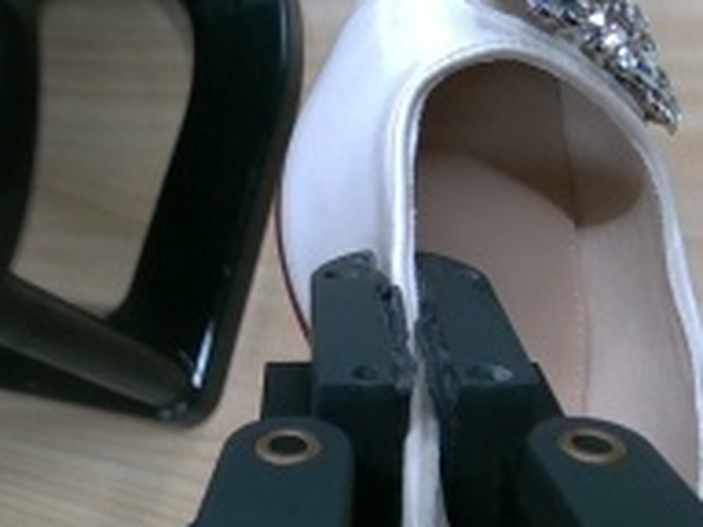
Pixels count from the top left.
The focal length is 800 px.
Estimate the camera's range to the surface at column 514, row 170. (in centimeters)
17.1 centimeters
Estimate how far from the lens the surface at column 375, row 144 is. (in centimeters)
12.2 centimeters
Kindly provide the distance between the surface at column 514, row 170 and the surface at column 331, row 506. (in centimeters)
11.9 centimeters
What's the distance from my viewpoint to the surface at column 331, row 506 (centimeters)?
6.4 centimeters
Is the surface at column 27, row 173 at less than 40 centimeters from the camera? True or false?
True
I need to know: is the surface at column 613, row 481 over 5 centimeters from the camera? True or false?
True
